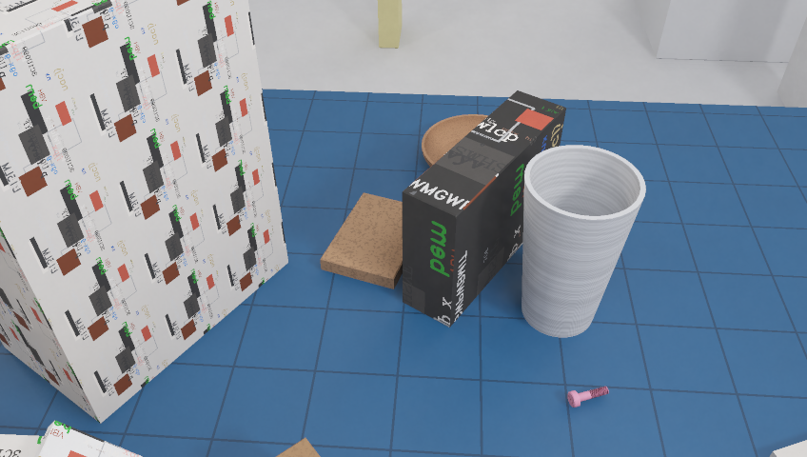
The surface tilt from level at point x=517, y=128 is 0 degrees.
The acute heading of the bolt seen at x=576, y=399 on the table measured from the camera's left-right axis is 17 degrees.
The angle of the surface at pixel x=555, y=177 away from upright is 5 degrees.
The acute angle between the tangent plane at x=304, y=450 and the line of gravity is 90 degrees.
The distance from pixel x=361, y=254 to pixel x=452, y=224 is 0.113 m.
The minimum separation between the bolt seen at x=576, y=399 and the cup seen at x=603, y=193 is 0.043 m.
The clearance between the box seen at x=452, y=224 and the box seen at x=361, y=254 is 0.012 m.
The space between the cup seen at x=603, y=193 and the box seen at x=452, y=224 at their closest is 0.017 m.
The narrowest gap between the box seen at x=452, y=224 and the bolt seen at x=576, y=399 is 0.087 m.
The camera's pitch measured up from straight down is 48 degrees.
